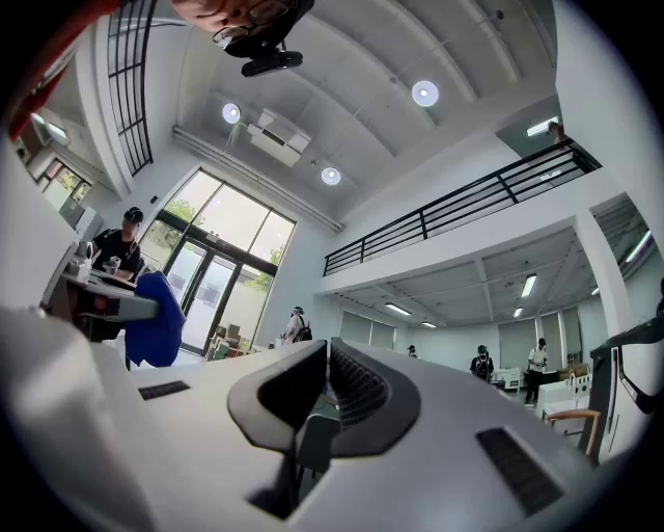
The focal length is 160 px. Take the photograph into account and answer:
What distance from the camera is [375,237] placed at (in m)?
3.86

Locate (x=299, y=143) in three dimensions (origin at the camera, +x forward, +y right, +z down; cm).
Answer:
(351.4, -88.1, -313.8)

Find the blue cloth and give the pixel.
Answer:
(160, 319)

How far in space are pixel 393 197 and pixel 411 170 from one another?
832 millimetres

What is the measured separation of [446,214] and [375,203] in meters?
2.37

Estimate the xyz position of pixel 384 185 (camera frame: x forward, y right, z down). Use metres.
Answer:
(4.082, 1.468, -2.202)

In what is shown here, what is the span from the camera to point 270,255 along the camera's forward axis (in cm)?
449.0

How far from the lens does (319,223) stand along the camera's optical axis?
5547 mm

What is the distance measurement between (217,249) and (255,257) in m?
1.06

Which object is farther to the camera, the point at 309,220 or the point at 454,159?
the point at 309,220

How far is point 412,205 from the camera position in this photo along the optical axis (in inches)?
126.68

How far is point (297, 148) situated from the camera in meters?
3.62

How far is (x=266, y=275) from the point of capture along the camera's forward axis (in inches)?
168.52

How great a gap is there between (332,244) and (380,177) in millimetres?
2776

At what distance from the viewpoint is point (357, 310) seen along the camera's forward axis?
220.50 inches

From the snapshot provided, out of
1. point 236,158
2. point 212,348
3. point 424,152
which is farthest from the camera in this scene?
point 236,158

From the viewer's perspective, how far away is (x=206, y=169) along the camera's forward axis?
3658mm

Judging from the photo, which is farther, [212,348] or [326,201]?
[326,201]
